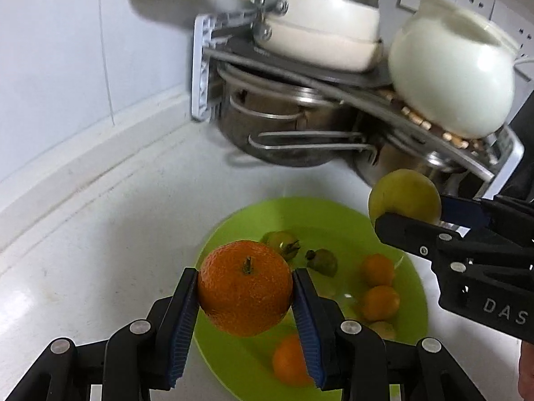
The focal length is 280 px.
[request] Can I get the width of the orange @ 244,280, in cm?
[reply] 3.7 centimetres.
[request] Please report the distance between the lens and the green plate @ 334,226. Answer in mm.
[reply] 279 millimetres.
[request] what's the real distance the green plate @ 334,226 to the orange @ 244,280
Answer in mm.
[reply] 205 millimetres.
